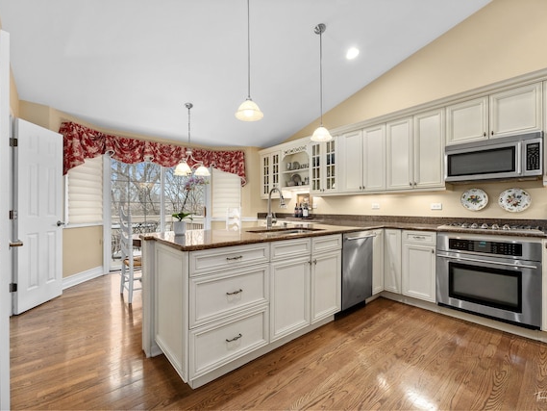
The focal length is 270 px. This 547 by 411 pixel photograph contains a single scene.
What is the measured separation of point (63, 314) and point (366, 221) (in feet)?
12.7

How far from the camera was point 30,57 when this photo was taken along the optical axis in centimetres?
279

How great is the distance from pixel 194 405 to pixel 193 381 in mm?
157

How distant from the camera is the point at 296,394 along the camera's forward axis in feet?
5.40

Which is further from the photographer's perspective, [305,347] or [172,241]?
[305,347]

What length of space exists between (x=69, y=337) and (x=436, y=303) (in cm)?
347

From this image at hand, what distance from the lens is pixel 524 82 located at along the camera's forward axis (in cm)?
252

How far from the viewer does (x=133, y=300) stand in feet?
10.4

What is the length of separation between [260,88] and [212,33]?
107 cm

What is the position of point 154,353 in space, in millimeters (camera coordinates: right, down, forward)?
(-891, 1109, 2057)

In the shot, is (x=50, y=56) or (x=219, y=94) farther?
(x=219, y=94)

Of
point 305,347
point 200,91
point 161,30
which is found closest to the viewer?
point 305,347

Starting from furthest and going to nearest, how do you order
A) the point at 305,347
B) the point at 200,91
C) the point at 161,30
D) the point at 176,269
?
the point at 200,91 > the point at 161,30 > the point at 305,347 > the point at 176,269

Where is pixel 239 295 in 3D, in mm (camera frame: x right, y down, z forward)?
(-228, 610, 1863)

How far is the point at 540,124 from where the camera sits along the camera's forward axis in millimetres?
2430

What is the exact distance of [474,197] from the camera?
3.05 metres

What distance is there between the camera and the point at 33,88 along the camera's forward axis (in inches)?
125

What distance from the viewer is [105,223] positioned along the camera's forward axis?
4.27 metres

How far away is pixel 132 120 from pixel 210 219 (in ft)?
7.19

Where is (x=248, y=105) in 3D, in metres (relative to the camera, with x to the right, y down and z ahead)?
(-0.20, -0.80, 2.18)

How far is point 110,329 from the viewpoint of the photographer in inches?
97.4

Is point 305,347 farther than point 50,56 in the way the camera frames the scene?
No

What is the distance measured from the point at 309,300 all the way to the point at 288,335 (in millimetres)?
321
